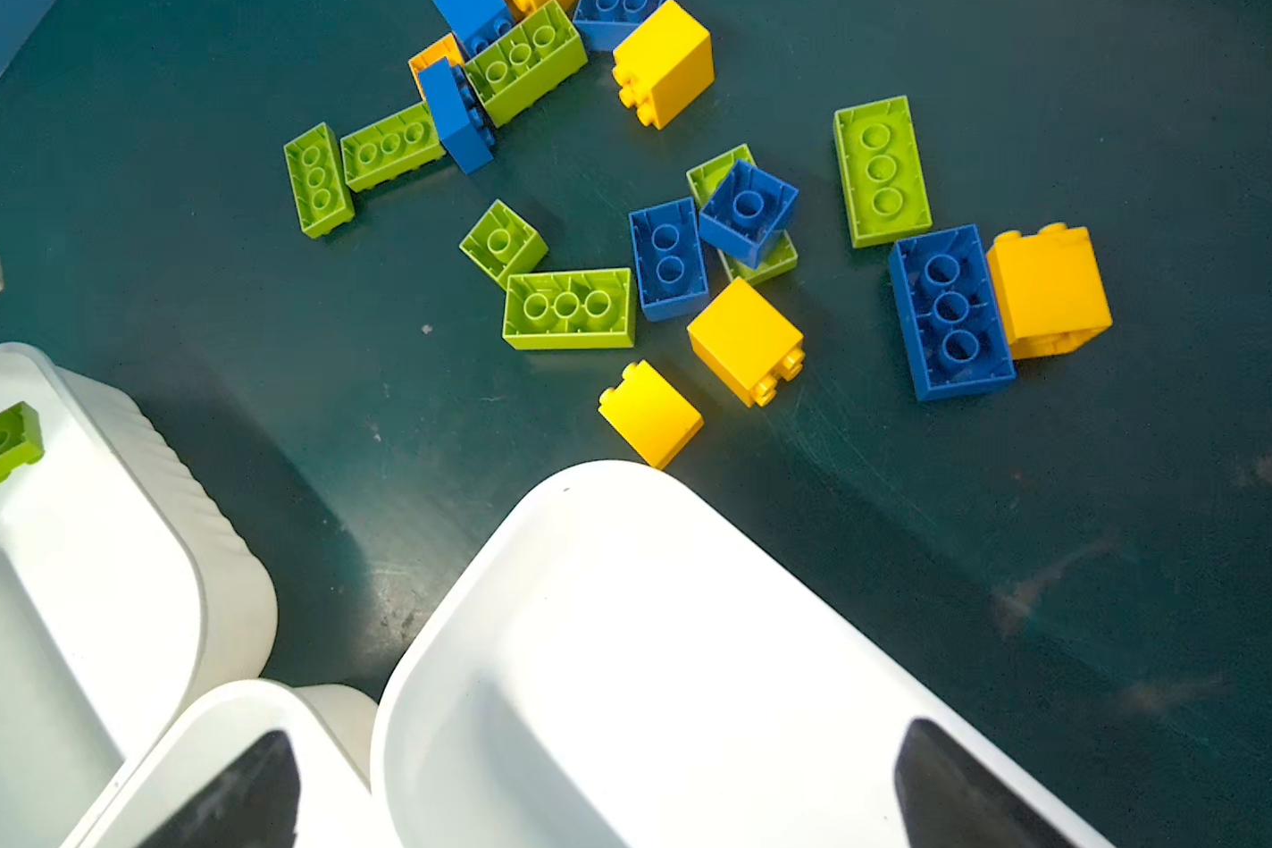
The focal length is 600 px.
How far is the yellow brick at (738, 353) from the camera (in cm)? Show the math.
Actual size ≈ 3.5 cm
Opposite edges: (717, 375), (779, 313)
Apparent size = √((779 - 717)² + (375 - 313)²) = 88 px
Depth = focal length · actual size / apparent size = 600 · 3.5 / 88 = 23.9 cm
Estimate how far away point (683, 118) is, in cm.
32.6
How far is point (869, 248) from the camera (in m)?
0.283
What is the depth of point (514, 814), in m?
0.258
